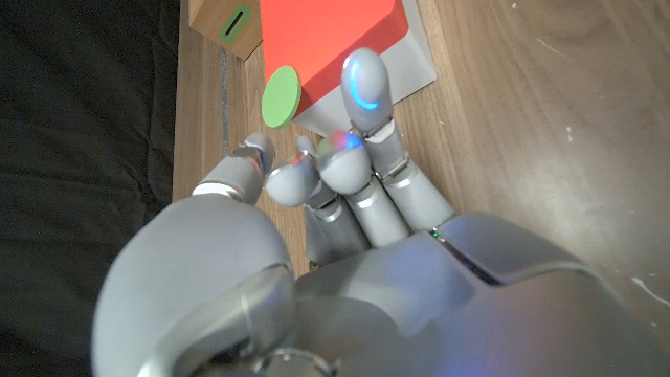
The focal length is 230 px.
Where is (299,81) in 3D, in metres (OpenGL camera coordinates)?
(-0.022, 0.077, -0.172)

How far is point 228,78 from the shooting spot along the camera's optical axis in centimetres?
43.4

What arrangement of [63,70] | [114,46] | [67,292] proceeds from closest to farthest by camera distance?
[67,292] → [63,70] → [114,46]

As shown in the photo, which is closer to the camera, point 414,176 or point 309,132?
point 414,176

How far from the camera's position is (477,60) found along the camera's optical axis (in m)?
0.170

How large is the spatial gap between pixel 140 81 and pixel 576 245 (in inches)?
31.89

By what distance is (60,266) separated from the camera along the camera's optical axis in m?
0.428

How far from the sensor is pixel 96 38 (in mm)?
536

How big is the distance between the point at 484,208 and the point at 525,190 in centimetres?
2.4

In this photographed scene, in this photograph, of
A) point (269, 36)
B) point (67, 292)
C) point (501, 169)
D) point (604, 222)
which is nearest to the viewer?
point (604, 222)

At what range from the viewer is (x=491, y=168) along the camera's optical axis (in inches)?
6.22

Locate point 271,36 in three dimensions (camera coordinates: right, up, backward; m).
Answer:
(-0.051, 0.128, -0.205)

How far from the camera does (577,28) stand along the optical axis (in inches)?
5.44

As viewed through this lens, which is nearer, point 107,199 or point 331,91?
point 331,91

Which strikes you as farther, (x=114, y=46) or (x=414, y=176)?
(x=114, y=46)

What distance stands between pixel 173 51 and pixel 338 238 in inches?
31.96

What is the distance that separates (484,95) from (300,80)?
132 mm

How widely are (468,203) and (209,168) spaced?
17.06 inches

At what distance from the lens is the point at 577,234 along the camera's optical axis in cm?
12.9

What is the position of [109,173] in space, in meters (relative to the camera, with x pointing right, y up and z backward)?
(-0.475, 0.042, -0.502)

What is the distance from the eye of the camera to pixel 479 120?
0.543 ft

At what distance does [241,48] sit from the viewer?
1.252 ft

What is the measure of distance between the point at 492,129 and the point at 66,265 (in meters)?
0.681
